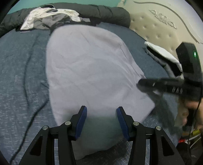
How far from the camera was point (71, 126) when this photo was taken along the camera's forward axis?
0.068 m

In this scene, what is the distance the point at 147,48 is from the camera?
46.2cm

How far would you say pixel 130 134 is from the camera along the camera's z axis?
6.1cm

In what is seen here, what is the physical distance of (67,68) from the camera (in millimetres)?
162

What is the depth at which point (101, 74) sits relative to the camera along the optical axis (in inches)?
6.98

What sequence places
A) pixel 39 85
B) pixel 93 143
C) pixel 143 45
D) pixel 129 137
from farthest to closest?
pixel 143 45, pixel 39 85, pixel 93 143, pixel 129 137

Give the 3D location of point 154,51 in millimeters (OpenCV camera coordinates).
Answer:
(355, -218, 425)

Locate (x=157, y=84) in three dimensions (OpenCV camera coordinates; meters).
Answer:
(0.107, 0.003, 0.126)

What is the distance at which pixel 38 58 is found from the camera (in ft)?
0.573

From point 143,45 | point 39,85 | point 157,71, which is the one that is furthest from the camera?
point 143,45

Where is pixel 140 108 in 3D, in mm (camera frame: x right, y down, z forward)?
(82, 53, 149)

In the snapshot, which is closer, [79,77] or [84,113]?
[84,113]

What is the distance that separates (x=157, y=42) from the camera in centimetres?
60.0

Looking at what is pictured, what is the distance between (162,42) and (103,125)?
0.888 m

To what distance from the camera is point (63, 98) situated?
0.128m

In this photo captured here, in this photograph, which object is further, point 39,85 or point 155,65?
point 155,65

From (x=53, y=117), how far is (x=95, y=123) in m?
0.082

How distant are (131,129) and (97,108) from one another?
3.09 inches

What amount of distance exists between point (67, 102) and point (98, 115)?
5.7cm

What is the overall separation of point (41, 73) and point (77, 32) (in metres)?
0.162

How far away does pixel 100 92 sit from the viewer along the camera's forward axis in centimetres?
15.4

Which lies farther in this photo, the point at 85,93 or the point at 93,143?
the point at 85,93

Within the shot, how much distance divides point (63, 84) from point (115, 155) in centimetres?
17.3
